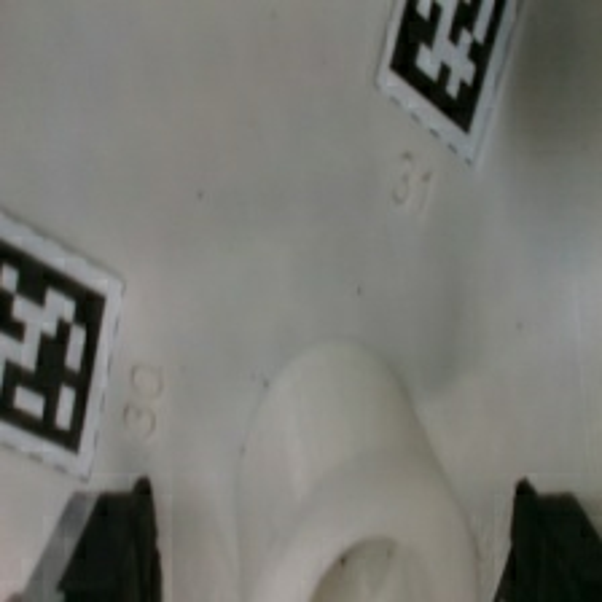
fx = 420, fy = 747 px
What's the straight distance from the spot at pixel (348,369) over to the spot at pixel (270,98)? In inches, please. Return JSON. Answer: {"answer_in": 1.3}
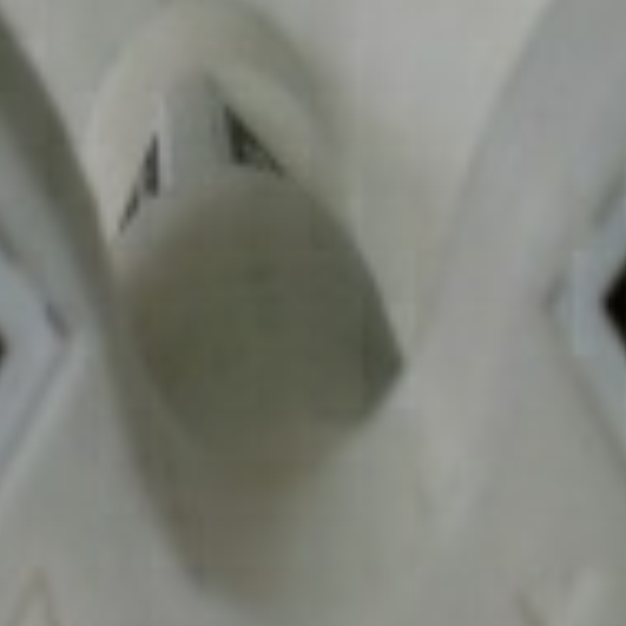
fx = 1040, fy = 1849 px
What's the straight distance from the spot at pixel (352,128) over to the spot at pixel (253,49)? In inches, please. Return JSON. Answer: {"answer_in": 0.7}
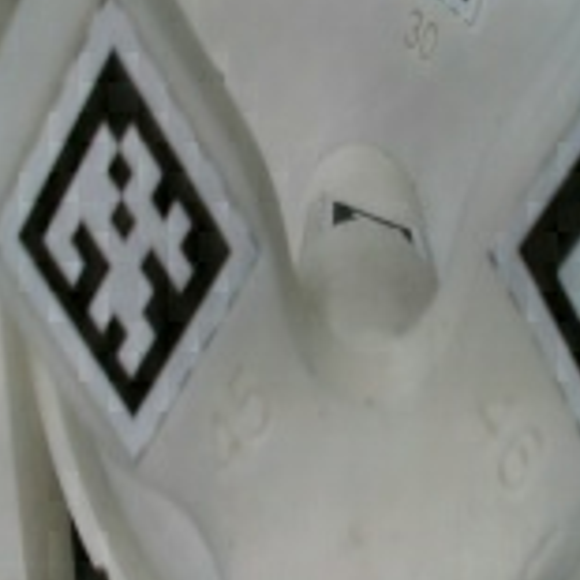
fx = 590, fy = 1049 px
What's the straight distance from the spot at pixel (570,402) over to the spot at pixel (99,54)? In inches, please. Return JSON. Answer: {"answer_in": 2.5}
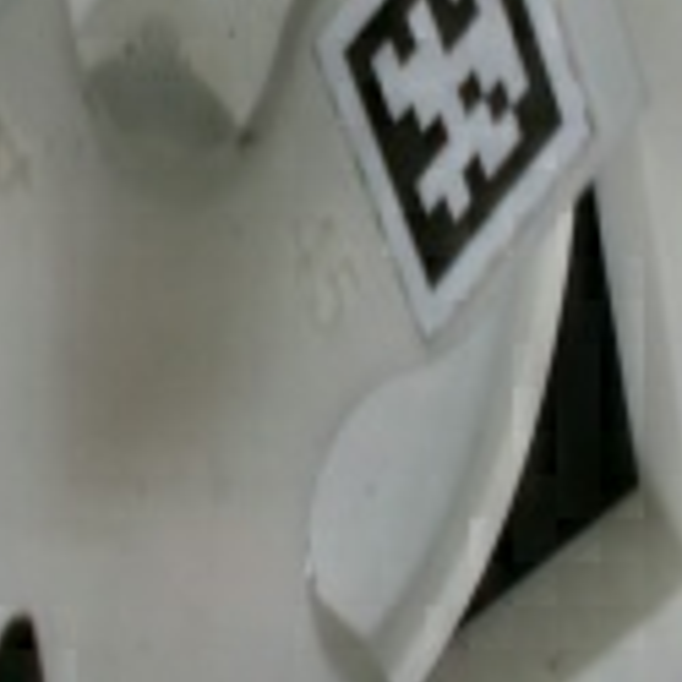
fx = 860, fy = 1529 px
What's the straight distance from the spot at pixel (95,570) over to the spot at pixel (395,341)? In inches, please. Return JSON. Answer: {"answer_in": 1.5}
